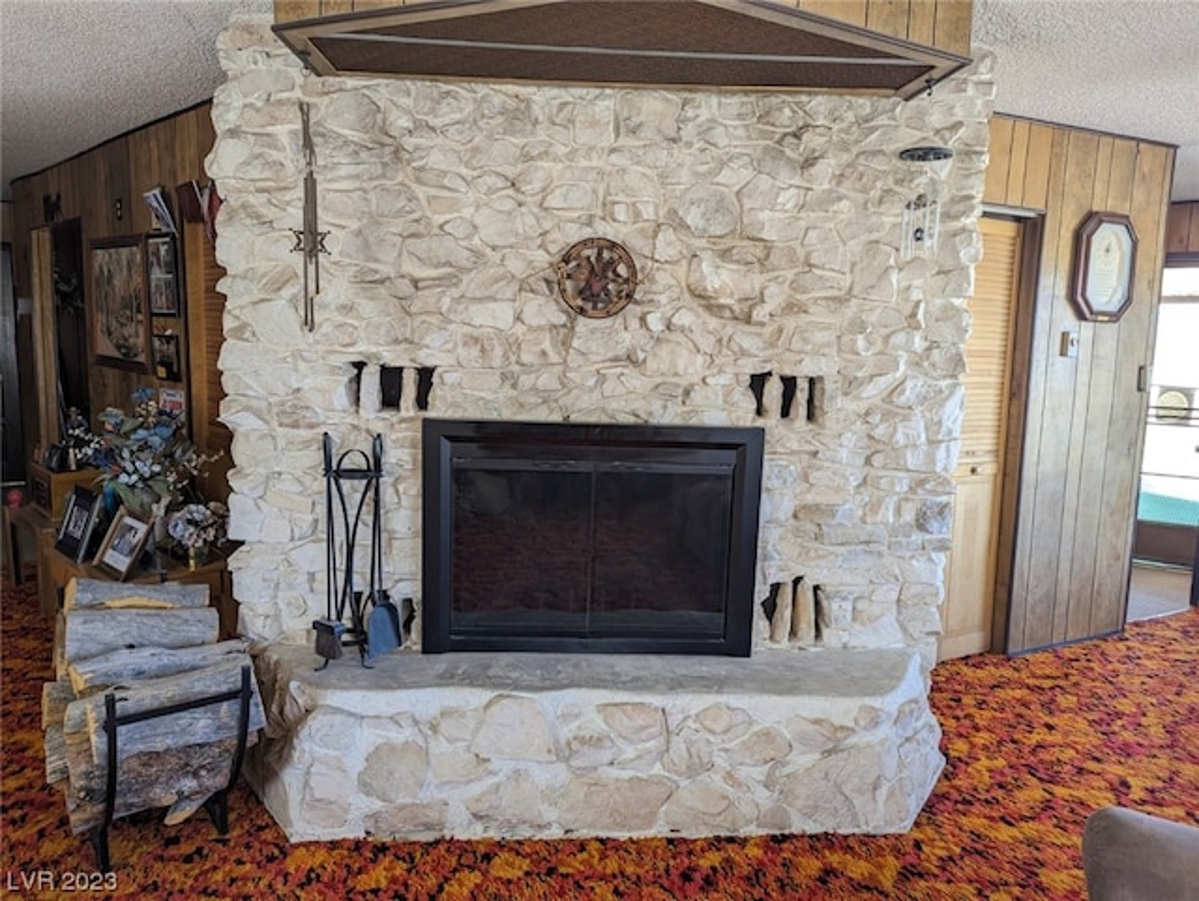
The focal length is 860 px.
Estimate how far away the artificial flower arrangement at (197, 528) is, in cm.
328.5
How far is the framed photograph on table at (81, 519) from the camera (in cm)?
367.0
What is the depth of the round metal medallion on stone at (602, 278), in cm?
264.5
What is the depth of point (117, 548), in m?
3.326
